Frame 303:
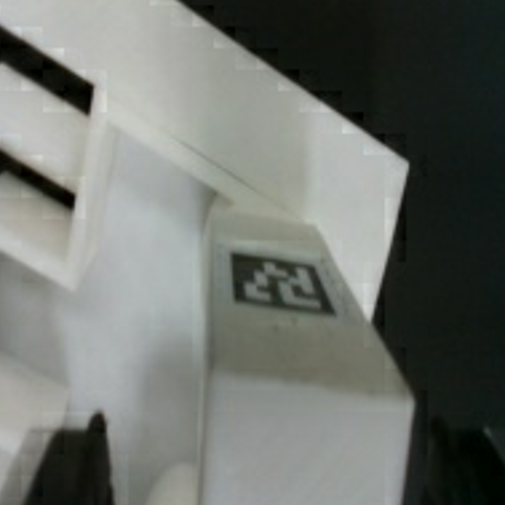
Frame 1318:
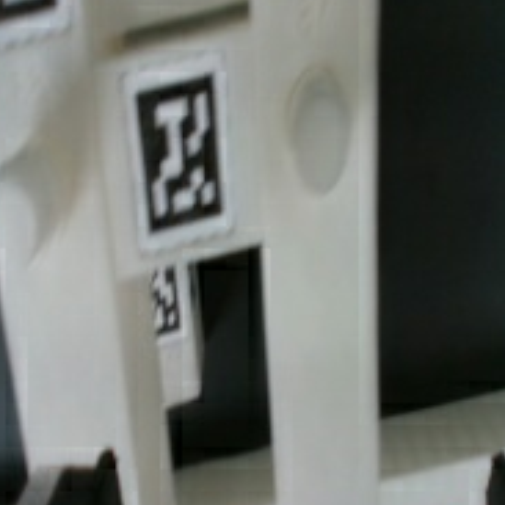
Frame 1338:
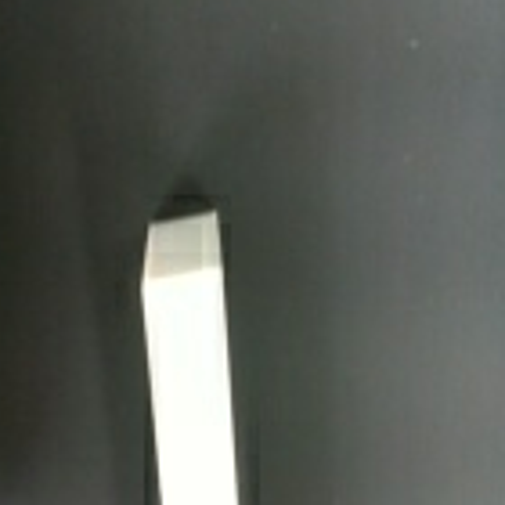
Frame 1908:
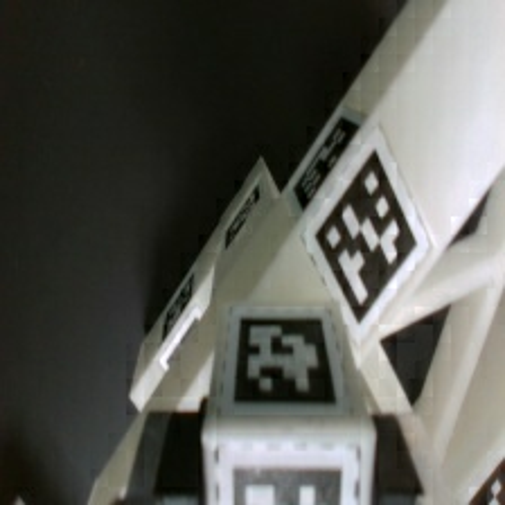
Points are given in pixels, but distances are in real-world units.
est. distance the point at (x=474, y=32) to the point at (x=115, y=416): 20.5 cm
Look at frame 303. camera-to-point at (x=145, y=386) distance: 16.5 cm
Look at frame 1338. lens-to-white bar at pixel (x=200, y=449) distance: 15.4 cm
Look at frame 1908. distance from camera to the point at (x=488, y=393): 11.6 cm
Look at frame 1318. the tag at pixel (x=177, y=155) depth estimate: 11.3 cm
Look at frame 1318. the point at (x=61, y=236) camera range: 11.6 cm
